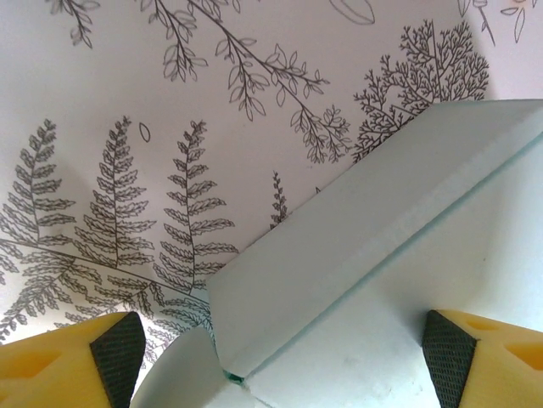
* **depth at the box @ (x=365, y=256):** 7.7cm.
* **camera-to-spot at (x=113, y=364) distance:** 7.9cm.
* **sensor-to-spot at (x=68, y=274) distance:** 9.6cm.
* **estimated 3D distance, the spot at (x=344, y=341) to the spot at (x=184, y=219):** 5.8cm.
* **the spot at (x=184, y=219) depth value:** 10.2cm.
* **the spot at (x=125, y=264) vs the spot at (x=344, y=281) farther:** The spot at (x=125, y=264).
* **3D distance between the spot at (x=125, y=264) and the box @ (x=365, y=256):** 7.1cm.
